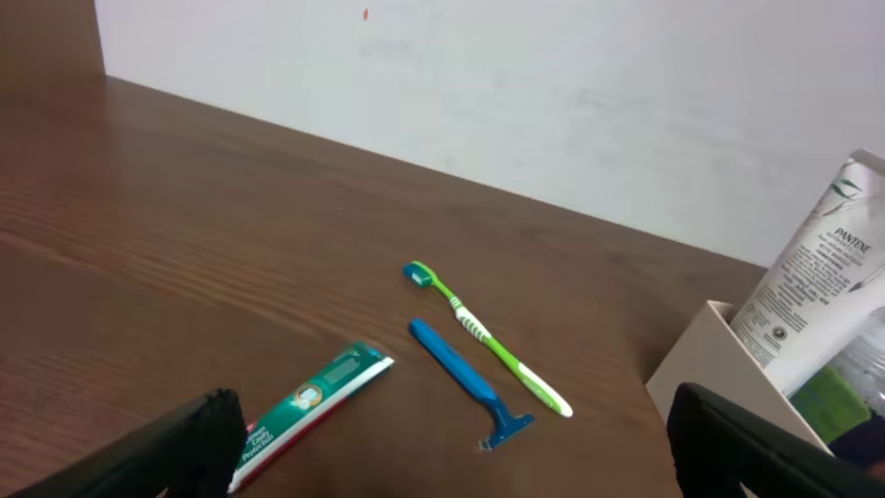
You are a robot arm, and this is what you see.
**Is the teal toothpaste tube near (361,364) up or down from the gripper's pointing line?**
down

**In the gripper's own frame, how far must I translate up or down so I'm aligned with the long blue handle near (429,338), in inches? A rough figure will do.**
down: 5

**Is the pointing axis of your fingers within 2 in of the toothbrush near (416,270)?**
no

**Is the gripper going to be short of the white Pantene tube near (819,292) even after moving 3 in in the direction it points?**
yes

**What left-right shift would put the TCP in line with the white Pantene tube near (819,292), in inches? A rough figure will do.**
right: 8

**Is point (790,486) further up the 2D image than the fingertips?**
no

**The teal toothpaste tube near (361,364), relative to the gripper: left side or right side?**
left

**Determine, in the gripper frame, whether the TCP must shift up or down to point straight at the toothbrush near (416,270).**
down

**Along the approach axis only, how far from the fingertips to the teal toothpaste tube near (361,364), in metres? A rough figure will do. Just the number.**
0.16

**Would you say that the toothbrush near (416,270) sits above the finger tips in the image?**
yes

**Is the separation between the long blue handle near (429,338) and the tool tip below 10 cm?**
no

